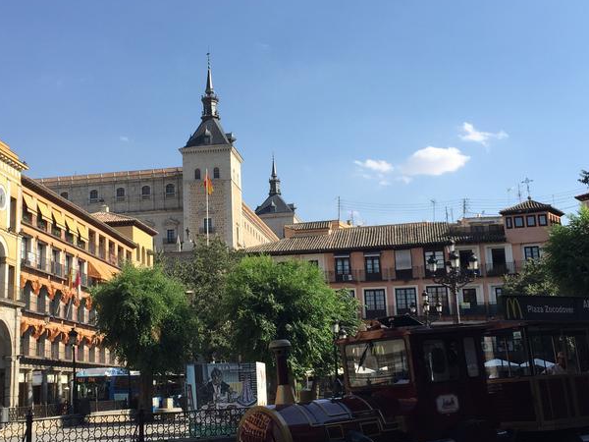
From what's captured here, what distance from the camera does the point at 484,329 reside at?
48.0 feet

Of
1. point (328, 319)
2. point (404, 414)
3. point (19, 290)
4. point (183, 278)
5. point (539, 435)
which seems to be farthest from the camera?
point (183, 278)

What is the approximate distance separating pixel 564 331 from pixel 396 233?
50.4 meters

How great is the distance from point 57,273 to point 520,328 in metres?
46.1

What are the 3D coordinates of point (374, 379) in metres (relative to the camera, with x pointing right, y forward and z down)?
(1.44, 13.64, 2.88)

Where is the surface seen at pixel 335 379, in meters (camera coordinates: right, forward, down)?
(0.81, 15.06, 3.19)

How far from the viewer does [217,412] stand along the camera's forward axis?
16.0 m

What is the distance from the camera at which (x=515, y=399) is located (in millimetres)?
15071

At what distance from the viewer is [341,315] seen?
42.9 metres

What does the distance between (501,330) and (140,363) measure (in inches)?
1249

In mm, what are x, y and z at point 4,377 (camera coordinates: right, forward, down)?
(-18640, 46894, 10069)

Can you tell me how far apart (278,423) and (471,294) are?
5443cm

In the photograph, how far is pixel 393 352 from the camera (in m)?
13.5

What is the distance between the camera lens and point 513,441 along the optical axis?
14721 millimetres

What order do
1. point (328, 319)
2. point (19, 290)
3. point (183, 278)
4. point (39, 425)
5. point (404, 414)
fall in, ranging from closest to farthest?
point (404, 414) → point (39, 425) → point (328, 319) → point (19, 290) → point (183, 278)

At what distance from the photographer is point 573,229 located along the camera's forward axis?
152ft

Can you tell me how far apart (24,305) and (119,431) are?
35108 mm

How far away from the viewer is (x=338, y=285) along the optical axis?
2549 inches

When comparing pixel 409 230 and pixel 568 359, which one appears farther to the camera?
pixel 409 230

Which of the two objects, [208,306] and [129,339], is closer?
[129,339]

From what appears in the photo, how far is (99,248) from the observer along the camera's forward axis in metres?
65.1

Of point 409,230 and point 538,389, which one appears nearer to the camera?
point 538,389

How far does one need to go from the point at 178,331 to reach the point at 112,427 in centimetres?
2646
